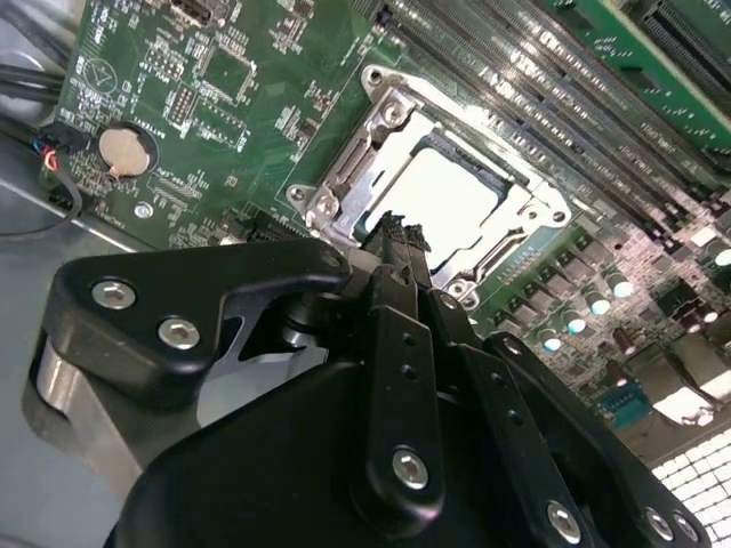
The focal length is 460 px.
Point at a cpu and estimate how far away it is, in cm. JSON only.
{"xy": [441, 194], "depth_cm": 17.8}
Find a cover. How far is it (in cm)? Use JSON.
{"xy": [344, 171], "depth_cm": 17.6}
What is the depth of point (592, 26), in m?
0.132
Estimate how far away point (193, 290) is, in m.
0.080
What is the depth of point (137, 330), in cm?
6.7
